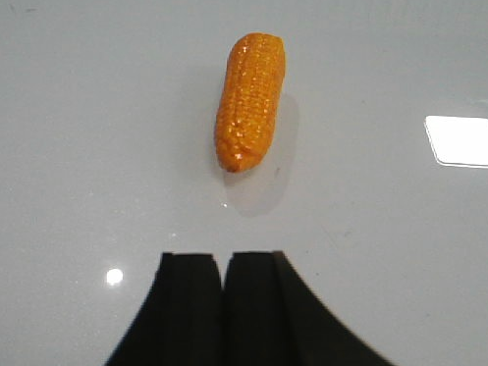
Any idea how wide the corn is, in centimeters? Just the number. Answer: 3.9
